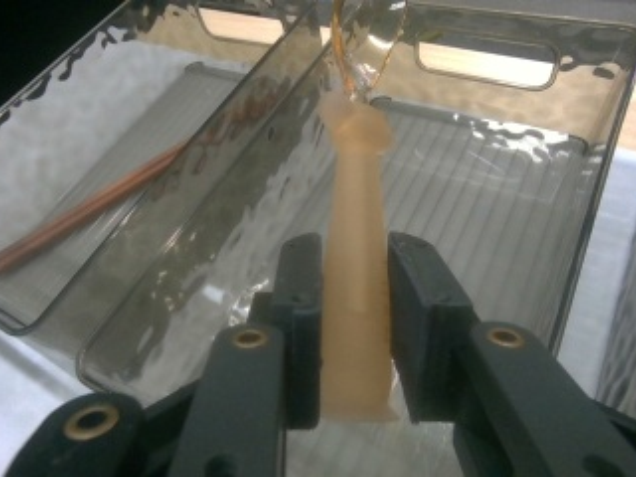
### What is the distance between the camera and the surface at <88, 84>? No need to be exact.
32 cm

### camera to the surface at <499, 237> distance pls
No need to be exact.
25 cm

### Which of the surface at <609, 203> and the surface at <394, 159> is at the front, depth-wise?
the surface at <609, 203>

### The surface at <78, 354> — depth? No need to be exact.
16 cm

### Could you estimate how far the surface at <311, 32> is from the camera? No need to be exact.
28 cm

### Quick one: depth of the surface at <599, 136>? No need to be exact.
25 cm

